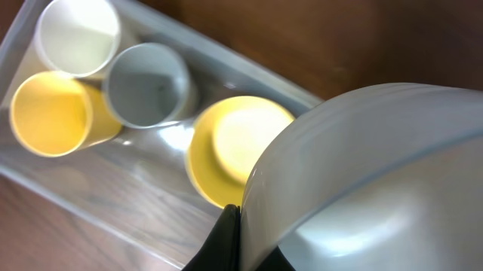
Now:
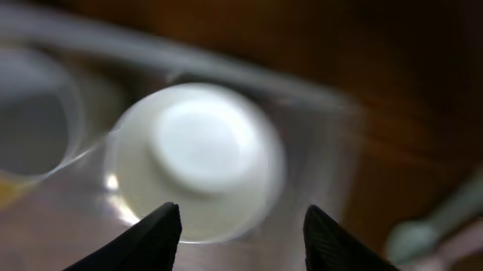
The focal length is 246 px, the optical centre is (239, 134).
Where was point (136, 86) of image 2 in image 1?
[210, 89]
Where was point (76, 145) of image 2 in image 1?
[176, 115]
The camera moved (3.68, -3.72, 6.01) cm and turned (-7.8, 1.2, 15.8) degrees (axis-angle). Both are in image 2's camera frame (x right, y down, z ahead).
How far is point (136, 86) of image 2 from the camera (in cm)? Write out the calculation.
In image 1: (210, 89)
Lens distortion: small
Without the rotation = (210, 89) rotated by (7.8, -1.2, -15.8) degrees = (188, 64)
Disparity in x = 188 - 136 = 52 px
Pixels from centre = 188 - 239 = -51 px
Depth = (focal length * move right - pixels from centre * move ahead) / disparity = (246 * 3.68 - (-51) * 6.01) / 52 = (905.28 - (-306.51)) / 52 = 1211.79 / 52 = 23.3 cm
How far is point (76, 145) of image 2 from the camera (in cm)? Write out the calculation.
In image 1: (176, 115)
Lens distortion: small
Without the rotation = (176, 115) rotated by (7.8, -1.2, -15.8) degrees = (162, 100)
Disparity in x = 162 - 76 = 86 px
Pixels from centre = 162 - 239 = -77 px
Depth = (focal length * move right - pixels from centre * move ahead) / disparity = (246 * 3.68 - (-77) * 6.01) / 86 = (905.28 - (-462.77)) / 86 = 1368.05 / 86 = 15.9 cm
